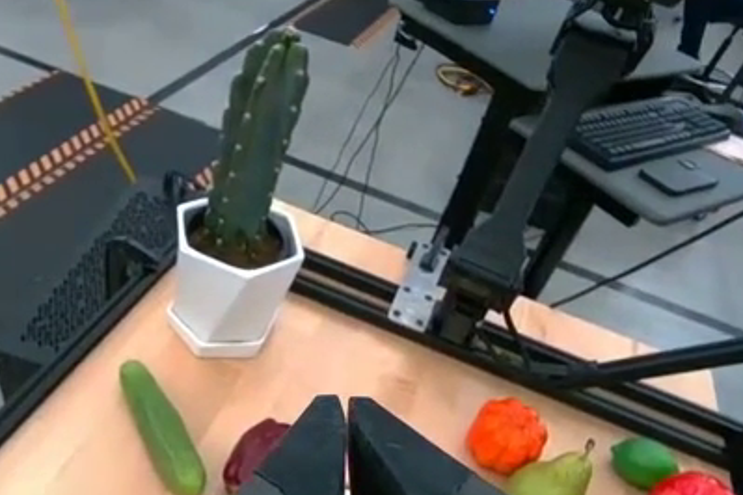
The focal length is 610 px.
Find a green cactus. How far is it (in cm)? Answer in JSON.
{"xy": [239, 227], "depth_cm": 60.6}
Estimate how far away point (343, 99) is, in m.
3.266
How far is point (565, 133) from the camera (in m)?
0.604
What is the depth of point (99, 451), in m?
0.579
